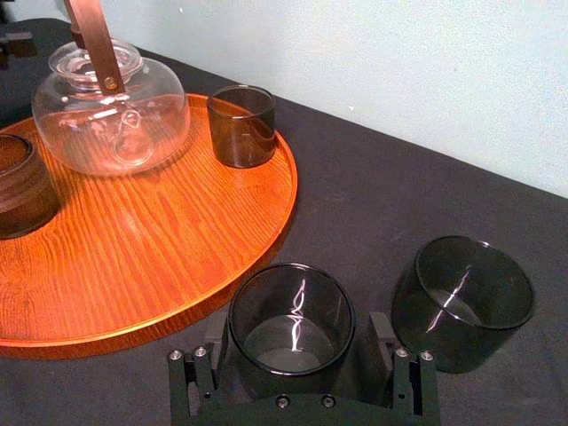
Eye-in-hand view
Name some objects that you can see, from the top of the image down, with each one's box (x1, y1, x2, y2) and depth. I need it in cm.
- clear glass teapot: [32, 40, 190, 176]; 31.0 cm
- round wooden tray: [0, 95, 297, 359]; 26.7 cm

